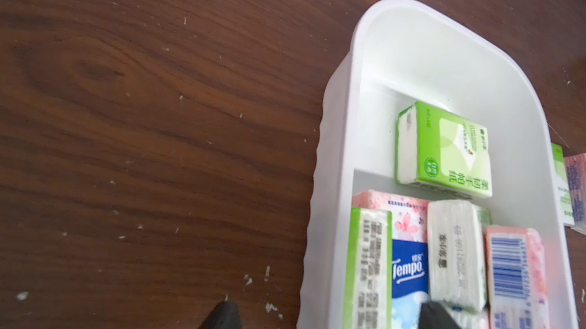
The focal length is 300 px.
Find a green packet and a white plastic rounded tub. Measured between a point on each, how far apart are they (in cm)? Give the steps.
Green packet: at (442, 145), depth ≈ 20.6 cm
White plastic rounded tub: at (415, 57), depth ≈ 21.5 cm
Difference across the image ≈ 6.0 cm
Depth difference = 21.5 - 20.6 = 0.9 cm
Distance = √(difference across the image² + depth difference²) = √(6.0² + 0.9²) = 6.1 cm
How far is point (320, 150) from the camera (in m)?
0.18
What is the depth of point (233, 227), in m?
0.16
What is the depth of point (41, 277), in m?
0.12
